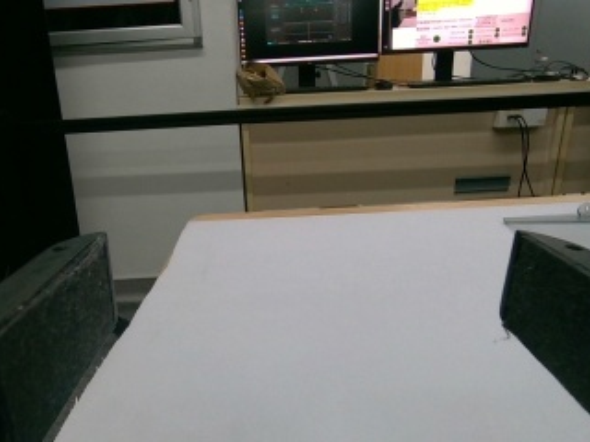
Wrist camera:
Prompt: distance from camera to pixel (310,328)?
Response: 24.5 cm from the camera.

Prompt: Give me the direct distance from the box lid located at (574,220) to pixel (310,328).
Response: Approximately 32.0 cm.

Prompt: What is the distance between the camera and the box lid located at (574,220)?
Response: I'd say 41.3 cm.

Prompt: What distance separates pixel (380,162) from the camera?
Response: 142.7 cm or so.

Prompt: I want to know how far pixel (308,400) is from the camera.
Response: Somewhere near 18.8 cm.

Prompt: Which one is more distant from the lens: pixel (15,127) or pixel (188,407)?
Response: Pixel (15,127) is farther.

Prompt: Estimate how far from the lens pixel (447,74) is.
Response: The depth is 175.9 cm.

